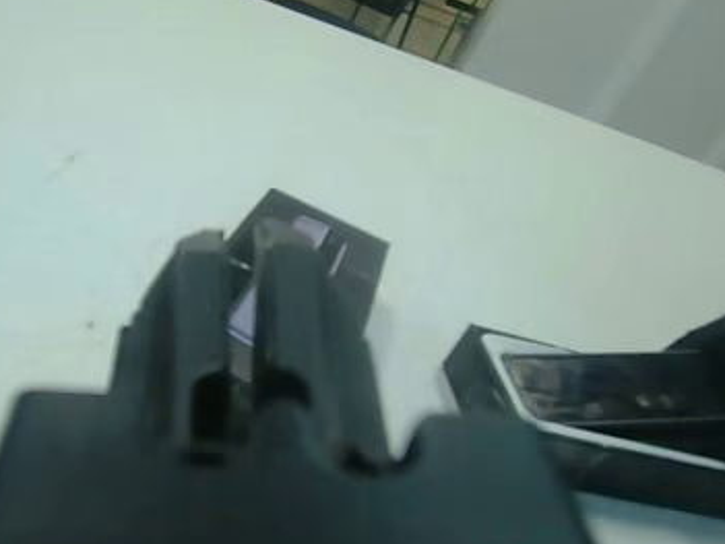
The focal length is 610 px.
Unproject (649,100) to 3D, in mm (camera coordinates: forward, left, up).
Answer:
(3443, -1422, 864)

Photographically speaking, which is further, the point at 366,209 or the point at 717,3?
the point at 717,3

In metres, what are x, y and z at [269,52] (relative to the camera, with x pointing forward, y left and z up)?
(0.509, 0.077, 0.183)

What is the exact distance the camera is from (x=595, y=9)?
3.25 meters

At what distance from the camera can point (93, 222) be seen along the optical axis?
8.62 inches

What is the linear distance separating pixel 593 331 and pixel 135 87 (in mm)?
278

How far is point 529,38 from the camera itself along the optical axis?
3324 mm

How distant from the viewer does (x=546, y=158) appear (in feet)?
1.88

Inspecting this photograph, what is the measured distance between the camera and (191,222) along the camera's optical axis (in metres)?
0.25

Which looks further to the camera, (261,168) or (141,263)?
(261,168)

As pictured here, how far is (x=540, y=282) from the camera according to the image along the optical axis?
350 mm

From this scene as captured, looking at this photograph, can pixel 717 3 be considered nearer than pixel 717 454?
No

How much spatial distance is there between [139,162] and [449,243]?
16.8 centimetres

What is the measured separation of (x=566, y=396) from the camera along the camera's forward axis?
0.728 ft

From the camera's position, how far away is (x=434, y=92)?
24.53 inches

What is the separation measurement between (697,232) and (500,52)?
9.949 feet

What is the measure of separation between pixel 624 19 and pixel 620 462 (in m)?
3.50

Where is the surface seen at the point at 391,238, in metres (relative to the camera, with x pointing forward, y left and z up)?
(0.316, -0.014, 0.017)

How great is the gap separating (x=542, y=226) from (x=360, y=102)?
172mm

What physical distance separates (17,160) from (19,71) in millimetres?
96

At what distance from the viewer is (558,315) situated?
12.77 inches

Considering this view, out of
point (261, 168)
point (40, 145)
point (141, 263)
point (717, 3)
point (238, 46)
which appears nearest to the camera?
point (141, 263)

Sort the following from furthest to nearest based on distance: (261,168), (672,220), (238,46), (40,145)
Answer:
(672,220)
(238,46)
(261,168)
(40,145)
